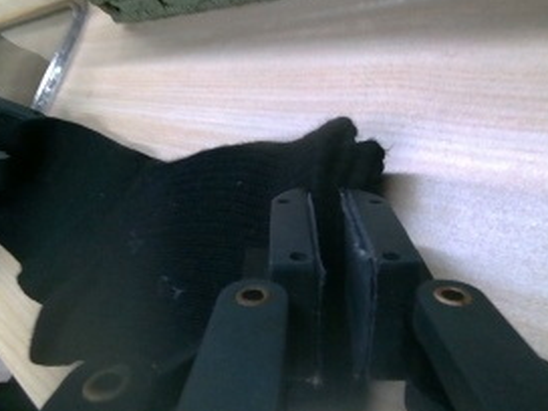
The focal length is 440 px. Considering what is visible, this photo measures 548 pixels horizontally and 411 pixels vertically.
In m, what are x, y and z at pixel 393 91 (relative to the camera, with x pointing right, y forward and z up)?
(0.037, 0.135, 0.036)

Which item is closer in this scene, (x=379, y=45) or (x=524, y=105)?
(x=524, y=105)

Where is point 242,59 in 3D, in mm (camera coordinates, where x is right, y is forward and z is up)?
(-13, 187, 63)

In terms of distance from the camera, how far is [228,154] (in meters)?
0.157

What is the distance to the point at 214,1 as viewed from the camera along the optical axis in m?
0.205

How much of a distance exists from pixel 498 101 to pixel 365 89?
0.138ft

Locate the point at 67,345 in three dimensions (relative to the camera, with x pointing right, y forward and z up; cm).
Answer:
(-8.4, 18.0, -5.7)

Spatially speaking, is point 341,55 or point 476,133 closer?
point 476,133

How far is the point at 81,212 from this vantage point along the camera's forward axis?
0.685 ft

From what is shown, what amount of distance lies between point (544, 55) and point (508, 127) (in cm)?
2.1

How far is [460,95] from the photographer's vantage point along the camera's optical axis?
121mm

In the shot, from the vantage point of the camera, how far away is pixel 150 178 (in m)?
0.187

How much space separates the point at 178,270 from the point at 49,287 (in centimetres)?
8.5

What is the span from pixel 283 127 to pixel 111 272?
0.089 metres

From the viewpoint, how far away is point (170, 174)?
177 millimetres

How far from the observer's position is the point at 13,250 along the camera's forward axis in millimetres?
237

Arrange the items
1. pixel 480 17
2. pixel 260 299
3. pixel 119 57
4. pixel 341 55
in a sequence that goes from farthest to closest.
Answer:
pixel 119 57 → pixel 341 55 → pixel 480 17 → pixel 260 299

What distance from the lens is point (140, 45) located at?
0.818ft

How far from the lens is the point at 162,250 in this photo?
0.163 m

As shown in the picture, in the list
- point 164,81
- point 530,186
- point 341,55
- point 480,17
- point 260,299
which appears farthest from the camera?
point 164,81

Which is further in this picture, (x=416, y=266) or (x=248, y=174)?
(x=248, y=174)

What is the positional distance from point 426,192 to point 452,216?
0.033 ft

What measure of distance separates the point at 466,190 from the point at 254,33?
0.119 meters
